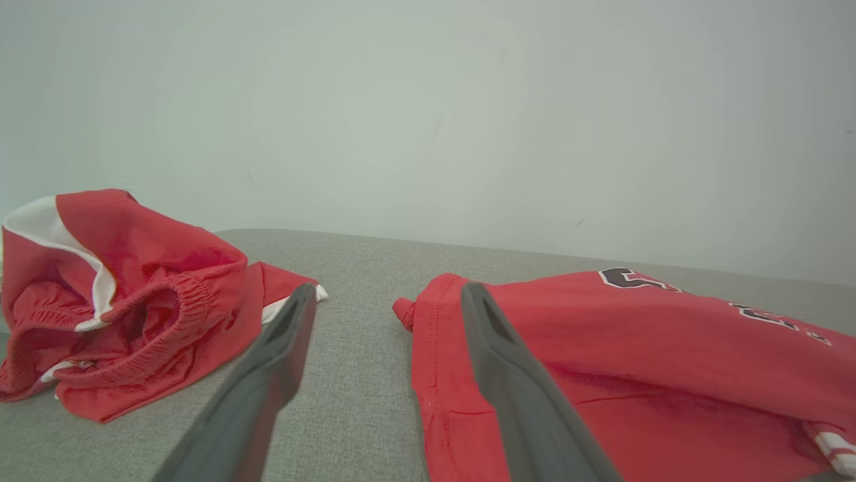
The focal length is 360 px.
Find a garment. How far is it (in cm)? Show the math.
Position in the image: (136, 297)
Opposite edges: (126, 413), (167, 217)
Apparent span = √((167 - 126)² + (413 - 217)²) = 200 px
True span ≈ 13.3 cm
Distance from the camera = focal length · true span / apparent span = 360 · 13.3 / 200 = 23.9 cm
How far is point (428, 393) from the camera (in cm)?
25.0
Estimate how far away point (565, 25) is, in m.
0.51
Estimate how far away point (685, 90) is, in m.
0.53
